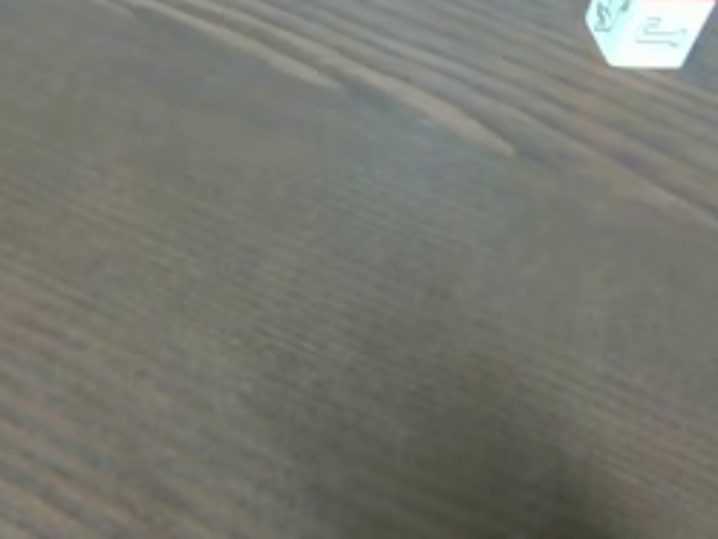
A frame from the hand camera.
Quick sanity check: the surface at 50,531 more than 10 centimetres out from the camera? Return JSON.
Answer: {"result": true}
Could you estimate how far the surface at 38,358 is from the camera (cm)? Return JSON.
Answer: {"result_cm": 23.1}
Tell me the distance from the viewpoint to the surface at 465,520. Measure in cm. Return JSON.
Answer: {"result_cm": 22.3}
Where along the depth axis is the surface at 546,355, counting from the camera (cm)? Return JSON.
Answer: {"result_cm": 25.8}
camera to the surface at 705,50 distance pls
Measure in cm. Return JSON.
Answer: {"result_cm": 36.4}
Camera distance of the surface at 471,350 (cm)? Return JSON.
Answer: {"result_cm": 25.5}
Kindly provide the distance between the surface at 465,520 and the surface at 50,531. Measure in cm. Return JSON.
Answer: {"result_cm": 9.6}
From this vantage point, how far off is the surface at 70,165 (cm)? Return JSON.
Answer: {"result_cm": 27.3}
